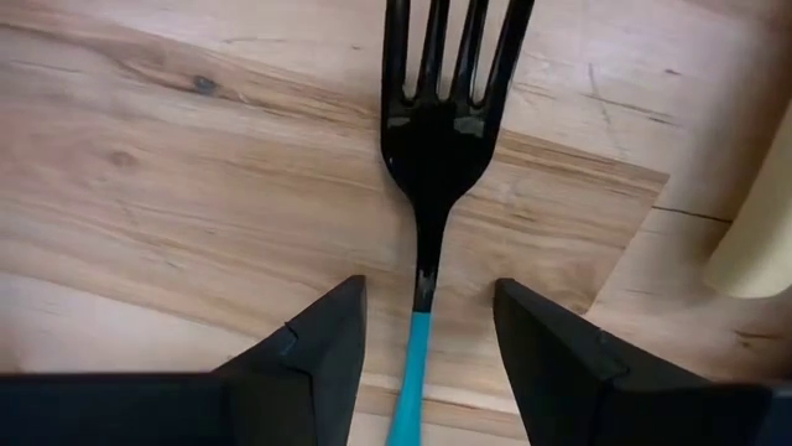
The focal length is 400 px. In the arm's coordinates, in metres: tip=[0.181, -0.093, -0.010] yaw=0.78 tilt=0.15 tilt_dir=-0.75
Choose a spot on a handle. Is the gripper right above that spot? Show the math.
Handle: at (405, 428)
Where the gripper would land: (435, 297)
Gap right in the picture ≈ -0.007 m
Gap up in the picture ≈ -0.054 m
Picture right, in the arm's axes = (cos(yaw), sin(yaw)) = (cos(0.78), sin(0.78)) = (0.711, 0.703)
Picture up, in the arm's axes = (-sin(yaw), cos(yaw)) = (-0.703, 0.711)
Move = gap right × picture right + gap up × picture up = -0.007 × (0.711, 0.703) + (-0.054) × (-0.703, 0.711) = (0.033, -0.043) m
Target = tip + move = (0.181, -0.093) + (0.033, -0.043) = (0.214, -0.136) m
Length of the move = √(0.033² + (-0.043)²) = 0.054 m
Lined up (within 0.02 m)? 0.054 ≥ 0.02, so no
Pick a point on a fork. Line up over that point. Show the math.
Fork: at (438, 131)
Where the gripper would land: (435, 297)
Gap right in the picture ≈ -0.001 m
Gap up in the picture ≈ 0.046 m
Picture right, in the arm's axes = (cos(yaw), sin(yaw)) = (cos(0.78), sin(0.78)) = (0.711, 0.703)
Picture up, in the arm's axes = (-sin(yaw), cos(yaw)) = (-0.703, 0.711)
Move = gap right × picture right + gap up × picture up = -0.001 × (0.711, 0.703) + 0.046 × (-0.703, 0.711) = (-0.033, 0.032) m
Target = tip + move = (0.181, -0.093) + (-0.033, 0.032) = (0.148, -0.061) m
Length of the move = √((-0.033)² + 0.032²) = 0.046 m
Lined up before the move (within 0.02 m)? 0.046 ≥ 0.02, so no
